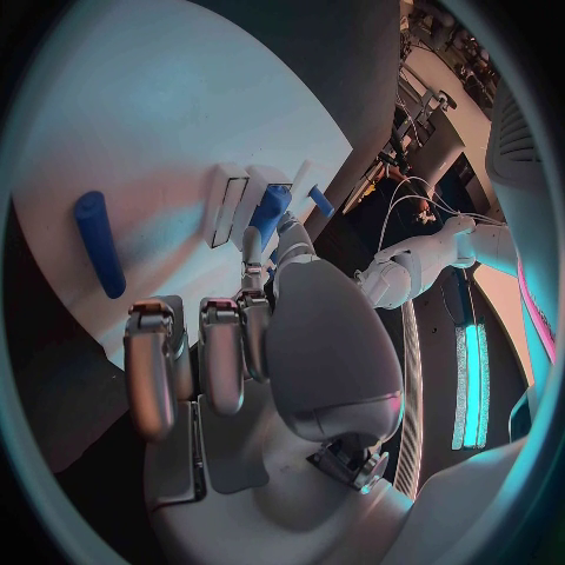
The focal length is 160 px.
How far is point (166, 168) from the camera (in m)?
0.060
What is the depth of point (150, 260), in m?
0.088
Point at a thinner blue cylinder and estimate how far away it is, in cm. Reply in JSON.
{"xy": [317, 194], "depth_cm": 21.4}
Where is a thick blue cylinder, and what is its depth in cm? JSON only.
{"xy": [276, 200], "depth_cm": 11.6}
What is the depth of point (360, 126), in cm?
19.6
